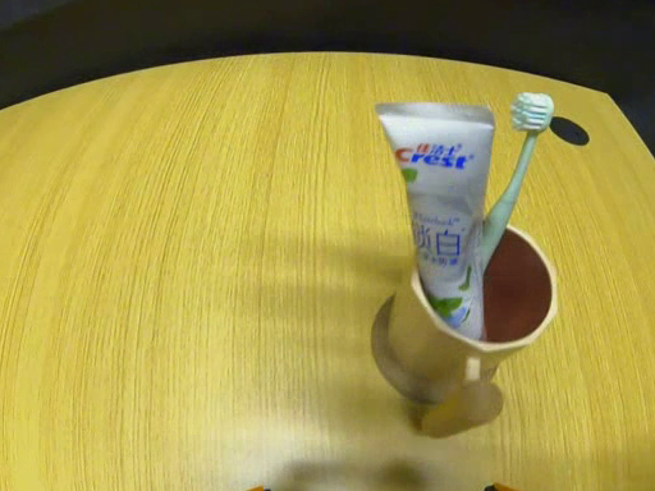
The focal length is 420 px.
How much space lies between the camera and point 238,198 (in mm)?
362

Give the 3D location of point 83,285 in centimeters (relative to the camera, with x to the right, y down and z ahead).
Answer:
(-22.0, 2.7, 32.2)

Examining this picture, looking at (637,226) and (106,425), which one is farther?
(637,226)

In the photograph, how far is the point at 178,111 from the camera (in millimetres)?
437

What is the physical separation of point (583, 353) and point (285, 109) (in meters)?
0.400

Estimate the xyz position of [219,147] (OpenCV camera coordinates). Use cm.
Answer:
(-11.0, -11.7, 39.8)

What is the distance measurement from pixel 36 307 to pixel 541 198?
496mm

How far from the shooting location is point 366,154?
389 mm

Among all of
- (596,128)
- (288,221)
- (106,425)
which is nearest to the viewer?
(106,425)

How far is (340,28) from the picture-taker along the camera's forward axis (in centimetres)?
46.3

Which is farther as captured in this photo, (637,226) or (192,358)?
(637,226)

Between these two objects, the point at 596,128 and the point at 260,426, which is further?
the point at 596,128

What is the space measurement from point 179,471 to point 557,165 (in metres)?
0.480

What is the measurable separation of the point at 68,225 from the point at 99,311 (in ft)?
0.407

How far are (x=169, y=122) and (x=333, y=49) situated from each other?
0.238m

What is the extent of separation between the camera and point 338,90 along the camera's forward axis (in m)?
0.446

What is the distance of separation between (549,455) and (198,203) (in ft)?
1.244

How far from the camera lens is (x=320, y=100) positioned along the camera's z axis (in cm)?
43.5

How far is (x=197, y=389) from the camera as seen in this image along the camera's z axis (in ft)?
0.888

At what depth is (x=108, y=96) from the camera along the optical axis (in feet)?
1.547

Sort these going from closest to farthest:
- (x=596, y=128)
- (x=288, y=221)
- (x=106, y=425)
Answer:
(x=106, y=425), (x=288, y=221), (x=596, y=128)

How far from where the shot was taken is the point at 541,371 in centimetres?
27.2

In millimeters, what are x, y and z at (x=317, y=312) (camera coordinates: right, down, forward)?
(-8, 56, 301)
